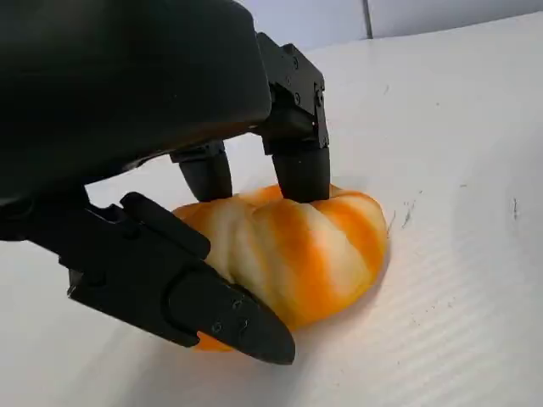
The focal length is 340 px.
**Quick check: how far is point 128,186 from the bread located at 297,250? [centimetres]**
Straight line: 23.5 cm.

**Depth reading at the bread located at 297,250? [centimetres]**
Its depth is about 12.3 cm.

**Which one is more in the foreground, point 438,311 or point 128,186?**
Point 438,311 is closer to the camera.

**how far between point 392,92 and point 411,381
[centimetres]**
It comes to 24.2 cm.

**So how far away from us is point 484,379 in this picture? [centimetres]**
10.6 cm.

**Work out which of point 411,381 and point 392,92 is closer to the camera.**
Point 411,381 is nearer.

